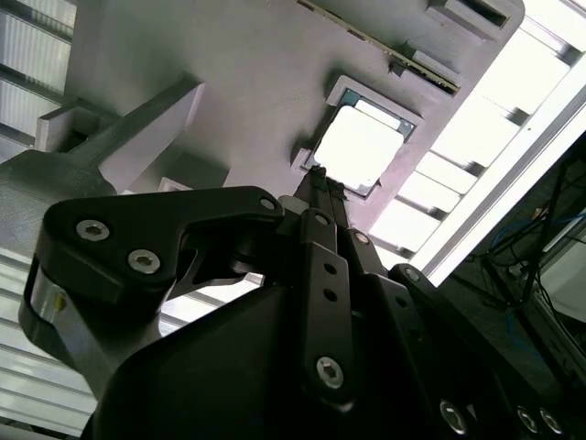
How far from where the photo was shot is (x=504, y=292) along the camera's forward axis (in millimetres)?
1017

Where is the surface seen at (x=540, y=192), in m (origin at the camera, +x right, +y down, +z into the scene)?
(0.801, -0.084, 1.155)

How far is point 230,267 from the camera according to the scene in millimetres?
108

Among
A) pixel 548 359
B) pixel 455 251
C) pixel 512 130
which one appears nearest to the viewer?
pixel 512 130

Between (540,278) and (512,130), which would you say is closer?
(512,130)

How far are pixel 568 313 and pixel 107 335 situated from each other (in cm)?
157.7

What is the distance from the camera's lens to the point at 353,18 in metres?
0.194

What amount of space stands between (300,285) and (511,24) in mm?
176

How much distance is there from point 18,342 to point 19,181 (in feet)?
1.146

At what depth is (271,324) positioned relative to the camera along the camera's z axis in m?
0.076

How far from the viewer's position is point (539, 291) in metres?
1.029

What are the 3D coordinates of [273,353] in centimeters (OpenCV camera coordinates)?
(-0.3, 2.6, 7.0)

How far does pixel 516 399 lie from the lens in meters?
0.080

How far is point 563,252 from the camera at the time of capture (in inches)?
43.53

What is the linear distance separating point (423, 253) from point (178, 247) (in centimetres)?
23.9

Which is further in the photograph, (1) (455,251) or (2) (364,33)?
(1) (455,251)

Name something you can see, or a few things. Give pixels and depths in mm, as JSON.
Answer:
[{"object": "fixture block", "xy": [239, 73], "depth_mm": 211}, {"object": "cpu", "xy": [360, 146], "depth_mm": 215}]

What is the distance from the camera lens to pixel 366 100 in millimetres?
205
